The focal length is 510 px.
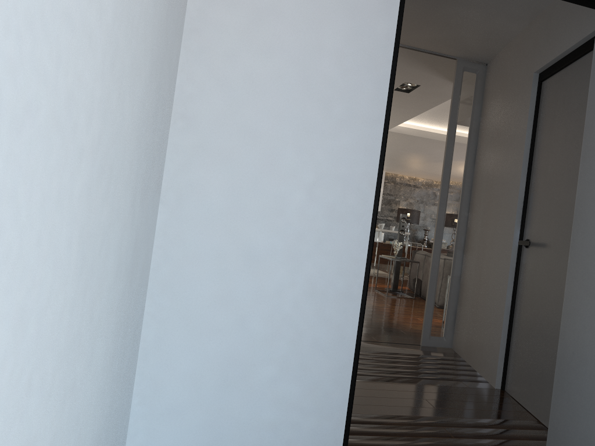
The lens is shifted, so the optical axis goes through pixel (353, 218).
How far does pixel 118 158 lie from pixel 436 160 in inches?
375

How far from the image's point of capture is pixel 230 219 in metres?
1.83

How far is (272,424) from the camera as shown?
1.87m

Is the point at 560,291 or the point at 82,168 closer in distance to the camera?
the point at 82,168

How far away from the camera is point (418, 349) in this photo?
13.7 feet

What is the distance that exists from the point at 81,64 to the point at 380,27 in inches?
56.4

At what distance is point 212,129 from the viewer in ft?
5.93

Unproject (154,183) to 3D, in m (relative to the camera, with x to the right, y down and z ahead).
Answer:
(-0.62, -0.11, 1.59)

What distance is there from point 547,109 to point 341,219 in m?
1.95

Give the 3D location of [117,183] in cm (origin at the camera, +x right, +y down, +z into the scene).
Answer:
(-48, -7, 104)

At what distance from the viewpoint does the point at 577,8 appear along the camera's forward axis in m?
2.87

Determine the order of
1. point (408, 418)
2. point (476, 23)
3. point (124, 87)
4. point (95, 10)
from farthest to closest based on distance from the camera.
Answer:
point (476, 23) > point (408, 418) > point (124, 87) > point (95, 10)

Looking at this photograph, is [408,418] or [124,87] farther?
[408,418]

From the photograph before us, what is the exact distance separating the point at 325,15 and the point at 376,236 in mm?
10891

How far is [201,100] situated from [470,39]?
2801 mm

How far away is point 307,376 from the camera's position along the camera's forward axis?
1900 millimetres

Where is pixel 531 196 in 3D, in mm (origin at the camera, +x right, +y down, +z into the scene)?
(1144, -138, 3292)

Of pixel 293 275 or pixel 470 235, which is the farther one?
pixel 470 235

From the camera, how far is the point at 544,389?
2789 mm

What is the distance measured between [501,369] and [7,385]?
125 inches

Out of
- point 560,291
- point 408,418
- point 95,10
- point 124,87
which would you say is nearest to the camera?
point 95,10

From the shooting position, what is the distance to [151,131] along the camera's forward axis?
1.40 metres

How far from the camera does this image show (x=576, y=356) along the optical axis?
6.77ft
